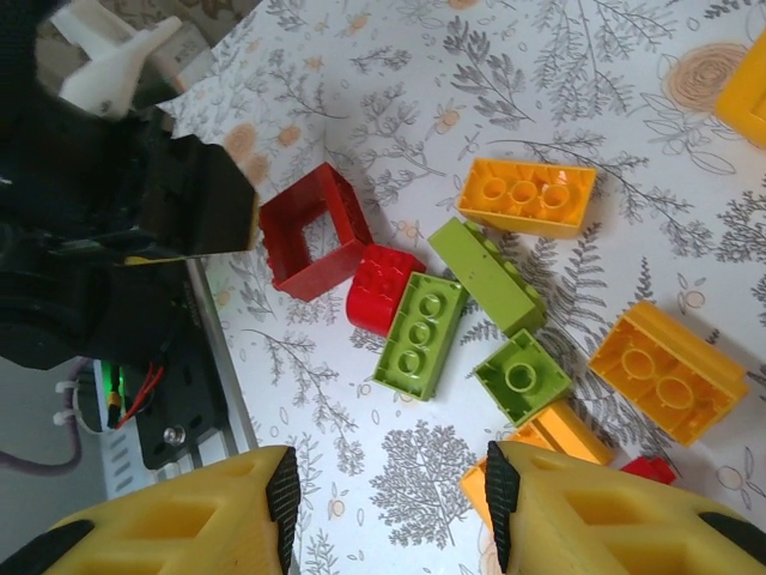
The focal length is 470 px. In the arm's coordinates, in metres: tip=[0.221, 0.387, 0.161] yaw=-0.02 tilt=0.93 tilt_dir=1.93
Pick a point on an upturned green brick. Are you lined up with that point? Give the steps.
Upturned green brick: pixel (522, 376)
Going straight down, the gripper lands at: (529, 473)
Error right in the image ≈ 0.005 m
Error up in the image ≈ 0.041 m
Image right, in the arm's axes = (cos(yaw), sin(yaw)) = (cos(-0.02), sin(-0.02)) = (1.000, -0.020)
Image up, in the arm's axes = (-sin(yaw), cos(yaw)) = (0.020, 1.000)
Move = error right × image right + error up × image up = 0.005 × (1.000, -0.020) + 0.041 × (0.020, 1.000) = (0.006, 0.041) m
Goal = tip + move = (0.221, 0.387) + (0.006, 0.041) = (0.227, 0.428) m
Length of the move = √(0.006² + 0.041²) = 0.041 m
Lined up (within 0.02 m)? 0.041 ≥ 0.02, so no
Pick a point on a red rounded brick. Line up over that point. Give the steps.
Red rounded brick: pixel (383, 288)
Going straight down, the gripper lands at: (529, 473)
Error right in the image ≈ -0.064 m
Error up in the image ≈ 0.097 m
Image right, in the arm's axes = (cos(yaw), sin(yaw)) = (cos(-0.02), sin(-0.02)) = (1.000, -0.020)
Image up, in the arm's axes = (-sin(yaw), cos(yaw)) = (0.020, 1.000)
Move = error right × image right + error up × image up = -0.064 × (1.000, -0.020) + 0.097 × (0.020, 1.000) = (-0.062, 0.098) m
Goal = tip + move = (0.221, 0.387) + (-0.062, 0.098) = (0.159, 0.485) m
Length of the move = √((-0.062)² + 0.098²) = 0.116 m
Already lined up (within 0.02 m)? 0.116 ≥ 0.02, so no
